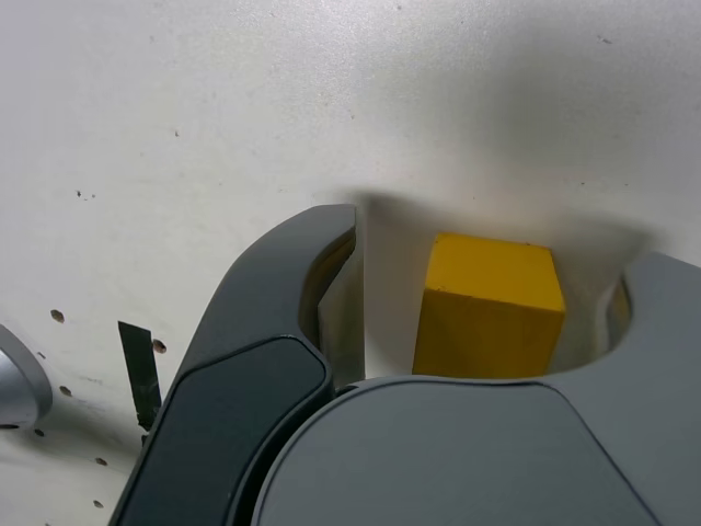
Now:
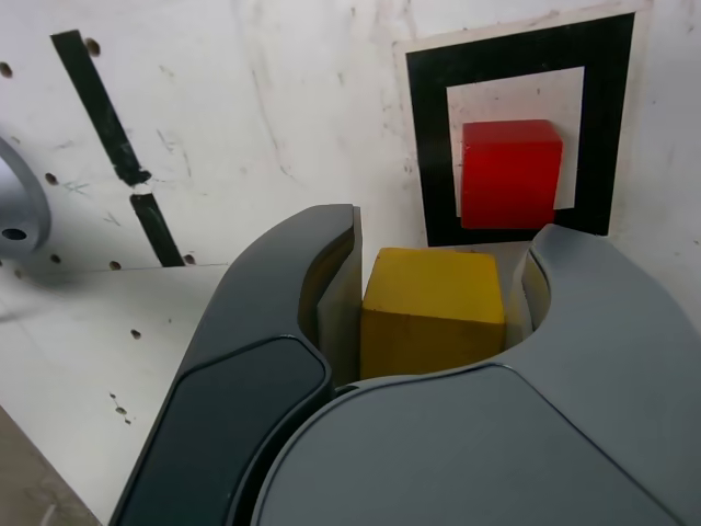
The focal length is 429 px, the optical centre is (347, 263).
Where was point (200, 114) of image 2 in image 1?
hidden
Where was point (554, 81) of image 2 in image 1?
out of view
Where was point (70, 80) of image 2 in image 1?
[123, 351]
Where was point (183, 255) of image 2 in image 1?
hidden
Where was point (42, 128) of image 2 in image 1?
[74, 362]
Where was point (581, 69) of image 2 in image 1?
out of view
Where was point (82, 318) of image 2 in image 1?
[45, 473]
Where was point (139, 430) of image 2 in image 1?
out of view
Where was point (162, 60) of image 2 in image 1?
hidden
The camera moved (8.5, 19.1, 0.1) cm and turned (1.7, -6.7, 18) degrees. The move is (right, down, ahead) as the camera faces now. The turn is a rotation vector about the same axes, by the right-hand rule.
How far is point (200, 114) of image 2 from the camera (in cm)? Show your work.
Match in image 1: hidden, so can't triangulate
Estimated depth ≈ 23.9 cm
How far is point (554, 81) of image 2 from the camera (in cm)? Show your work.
Match in image 1: out of view, so can't triangulate
Estimated depth ≈ 19.6 cm
